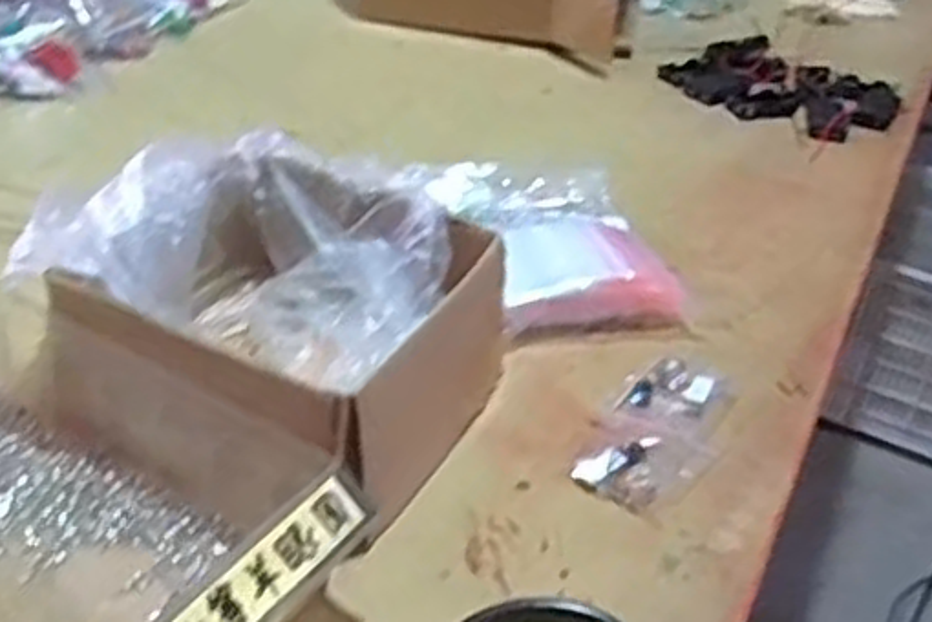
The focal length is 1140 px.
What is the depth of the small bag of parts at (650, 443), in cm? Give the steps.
Endpoints: (701, 365), (616, 504)
Physical span ≈ 8.6 cm
Span in pixels = √((701 - 616)² + (504 - 365)²) = 163 px
Depth = focal length × physical span / span in pixels = 1140 × 8.6 / 163 = 60.1 cm
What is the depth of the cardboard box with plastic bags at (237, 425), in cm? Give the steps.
Endpoints: (45, 199), (461, 435)
Physical span ≈ 24.5 cm
Span in pixels = √((461 - 45)² + (435 - 199)²) = 478 px
Depth = focal length × physical span / span in pixels = 1140 × 24.5 / 478 = 58.4 cm
